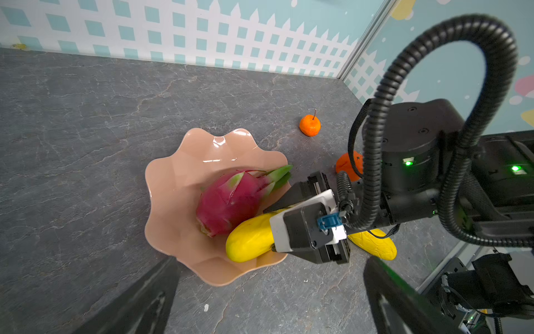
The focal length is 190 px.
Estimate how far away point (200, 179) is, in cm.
34.6
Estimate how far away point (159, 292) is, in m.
0.08
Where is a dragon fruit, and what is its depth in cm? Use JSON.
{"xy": [230, 199], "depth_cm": 26.9}
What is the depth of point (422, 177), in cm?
15.1
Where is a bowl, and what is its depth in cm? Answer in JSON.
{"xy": [206, 156], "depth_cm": 35.9}
